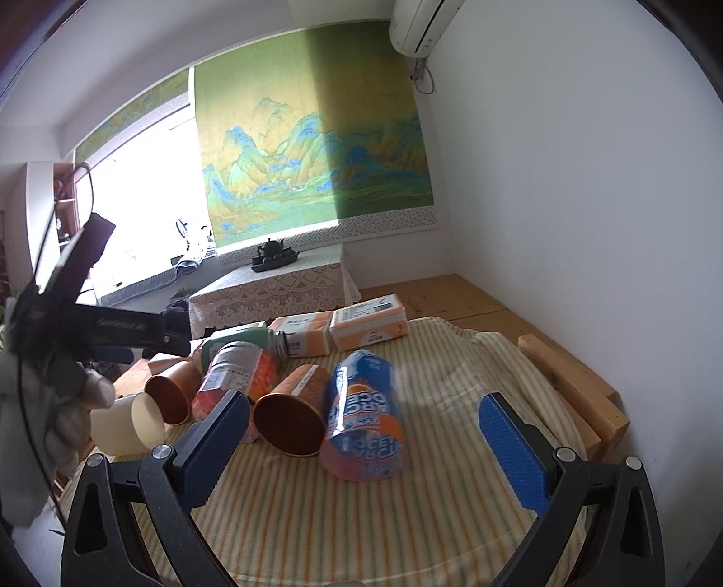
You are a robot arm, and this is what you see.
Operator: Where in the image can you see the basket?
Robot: I don't see any basket in this image.
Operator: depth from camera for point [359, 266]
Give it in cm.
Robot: 179.6 centimetres.
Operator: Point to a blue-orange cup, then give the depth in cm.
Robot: [366, 416], 19.9 centimetres
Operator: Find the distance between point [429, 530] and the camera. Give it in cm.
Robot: 14.9 centimetres.
